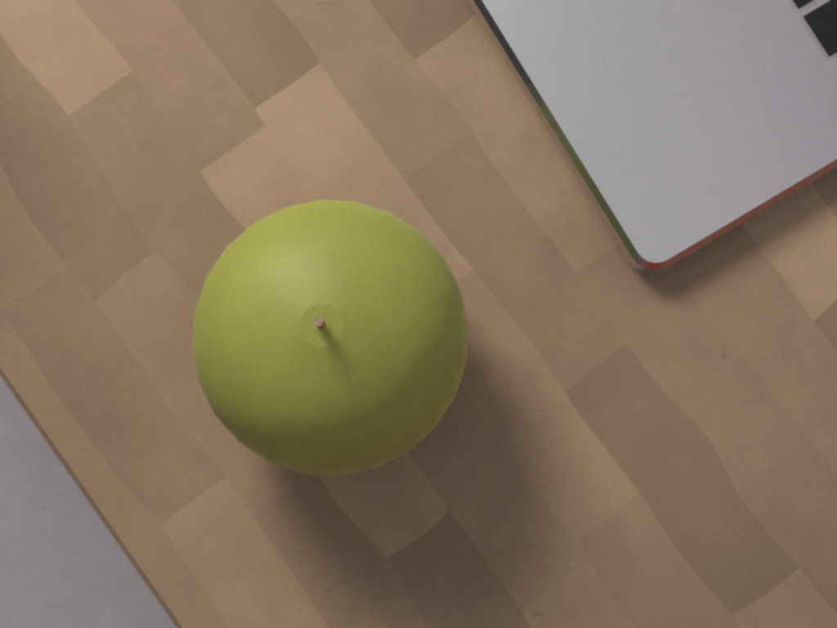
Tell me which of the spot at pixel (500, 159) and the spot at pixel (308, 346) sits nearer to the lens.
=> The spot at pixel (308, 346) is closer.
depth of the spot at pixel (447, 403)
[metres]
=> 0.390 m or so.
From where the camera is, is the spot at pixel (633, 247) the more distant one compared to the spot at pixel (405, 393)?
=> Yes.
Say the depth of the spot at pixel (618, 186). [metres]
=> Maybe 0.432 m.
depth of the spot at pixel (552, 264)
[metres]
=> 0.441 m or so.
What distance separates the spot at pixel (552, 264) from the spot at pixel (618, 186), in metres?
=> I'd say 0.034 m.
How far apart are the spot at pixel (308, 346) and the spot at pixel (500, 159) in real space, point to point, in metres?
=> My estimate is 0.118 m.
